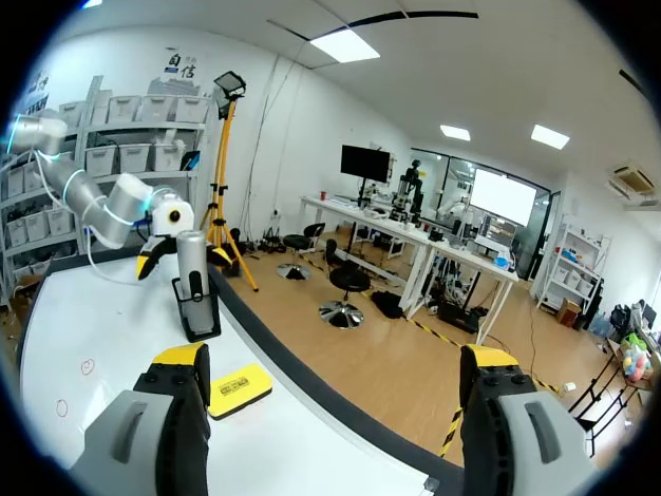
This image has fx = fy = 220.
Between pixel 433,413 and pixel 408,293, the one that lies farther from the camera is pixel 408,293.
The segment joining pixel 411,411 and pixel 338,222 has a length of 3.44 metres.
As far as I can tell, pixel 411,411 is 0.96 metres from the camera.
Of pixel 290,392 and pixel 286,151, the one sitting further away is pixel 286,151.
Going straight from pixel 286,151 to pixel 408,293 covers 2.35 metres.
Between pixel 504,305 and pixel 338,222, the object deeper in the scene is pixel 338,222.
Measured in 3D, the distance from pixel 290,392 to pixel 433,413 is 1.20 metres.
